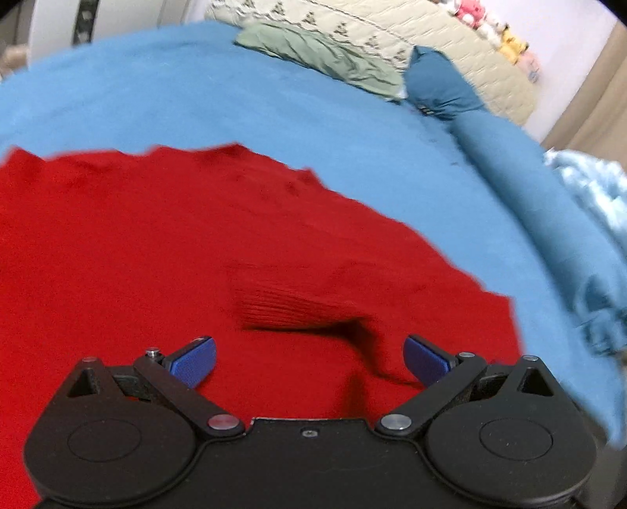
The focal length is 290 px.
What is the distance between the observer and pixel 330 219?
0.270m

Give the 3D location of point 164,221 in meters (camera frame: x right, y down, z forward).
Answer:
(-0.106, -0.037, 0.191)

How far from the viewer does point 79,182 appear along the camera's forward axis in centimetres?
17.6

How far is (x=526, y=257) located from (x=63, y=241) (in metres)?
0.673

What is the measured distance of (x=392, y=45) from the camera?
98.9cm

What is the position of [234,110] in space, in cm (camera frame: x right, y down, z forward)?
(-10.8, -23.3, 36.2)

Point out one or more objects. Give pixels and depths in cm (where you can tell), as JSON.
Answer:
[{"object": "blue bedsheet", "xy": [235, 105], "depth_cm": 37.2}, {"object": "light blue blanket", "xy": [596, 195]}, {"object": "red knit sweater", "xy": [157, 242], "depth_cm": 17.8}]

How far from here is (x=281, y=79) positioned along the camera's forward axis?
562mm

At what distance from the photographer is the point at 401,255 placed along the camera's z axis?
279 millimetres

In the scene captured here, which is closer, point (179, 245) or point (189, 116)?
point (179, 245)

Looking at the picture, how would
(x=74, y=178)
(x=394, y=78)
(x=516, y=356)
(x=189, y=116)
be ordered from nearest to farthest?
1. (x=74, y=178)
2. (x=516, y=356)
3. (x=189, y=116)
4. (x=394, y=78)

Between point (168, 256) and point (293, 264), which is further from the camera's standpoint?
point (293, 264)

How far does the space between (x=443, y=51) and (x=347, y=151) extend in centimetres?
119.2

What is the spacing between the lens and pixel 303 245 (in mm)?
233

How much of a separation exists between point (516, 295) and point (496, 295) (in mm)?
84

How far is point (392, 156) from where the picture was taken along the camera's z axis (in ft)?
1.562

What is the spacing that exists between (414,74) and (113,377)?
1385 millimetres

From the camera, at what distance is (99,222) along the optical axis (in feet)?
0.543
